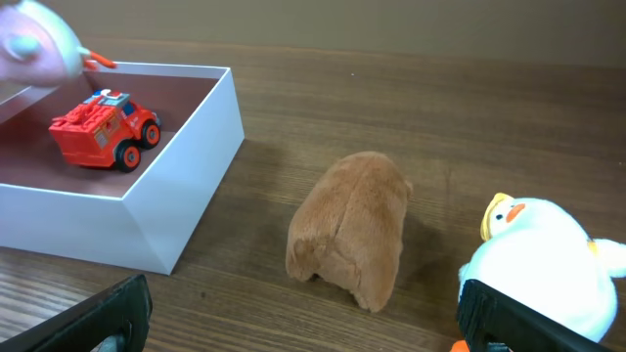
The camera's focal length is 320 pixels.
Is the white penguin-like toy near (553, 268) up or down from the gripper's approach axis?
down
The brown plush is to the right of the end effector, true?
yes
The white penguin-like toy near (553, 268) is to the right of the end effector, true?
yes
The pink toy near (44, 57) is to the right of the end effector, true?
no
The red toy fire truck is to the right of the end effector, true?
no
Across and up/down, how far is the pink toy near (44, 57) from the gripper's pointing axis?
left 8.2 inches / up 2.1 inches
